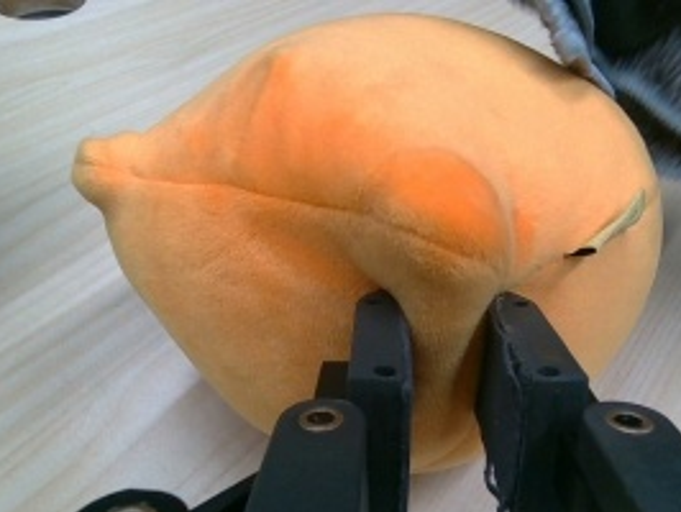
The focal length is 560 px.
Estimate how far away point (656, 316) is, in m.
0.226
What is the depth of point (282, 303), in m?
0.109
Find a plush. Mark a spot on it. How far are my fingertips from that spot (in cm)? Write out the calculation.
Where the fingertips would meet: at (441, 344), depth ≈ 11.4 cm
Plush: at (364, 203), depth ≈ 9.5 cm
Ahead = object depth - fingertip depth = 9.5 - 11.4 = -1.9 cm
Right of the fingertips ≈ -1.5 cm
Down from the fingertips ≈ -2.5 cm
Straight-line distance = sqrt(ahead^2 + right^2 + down^2) = sqrt((-1.9)^2 + (-1.5)^2 + (-2.5)^2) = 3.5 cm
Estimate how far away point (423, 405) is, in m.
0.102
